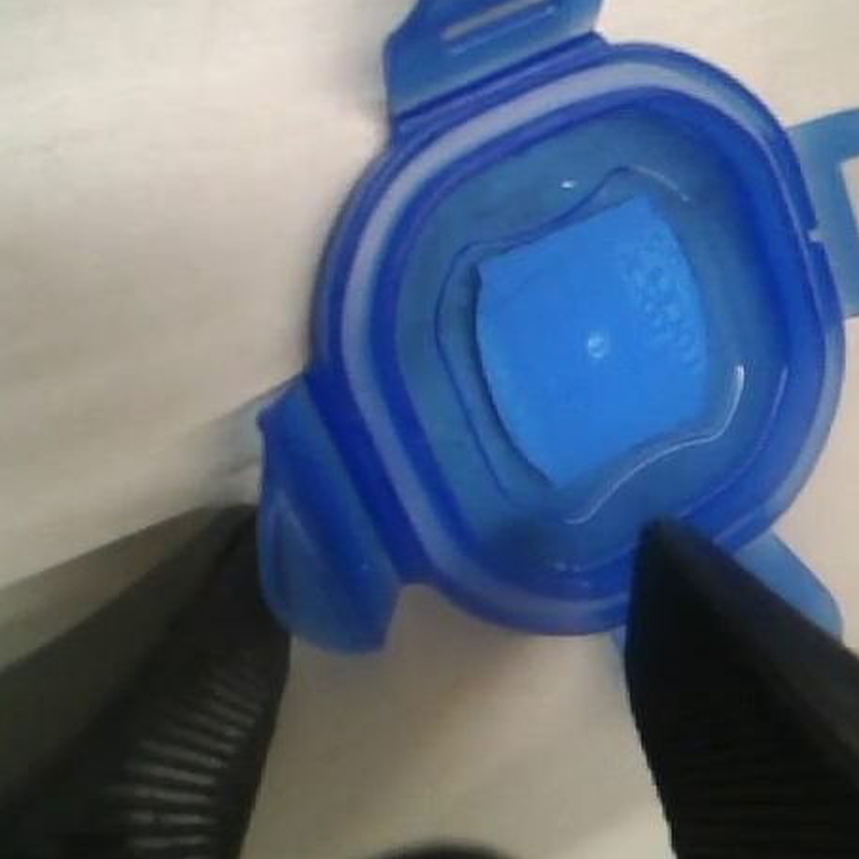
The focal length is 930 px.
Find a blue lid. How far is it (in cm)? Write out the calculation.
Position in the image: (595, 279)
Edge pixels: (521, 627), (711, 66)
Span in the image = sqrt((711 - 521)^2 + (627 - 66)^2) = 592 px
Actual span ≈ 8.7 cm
Depth = focal length * actual span / span in the image = 930 * 8.7 / 592 = 13.7 cm
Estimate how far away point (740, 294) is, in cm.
14.7
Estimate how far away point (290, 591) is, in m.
0.121
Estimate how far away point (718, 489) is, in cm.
14.9
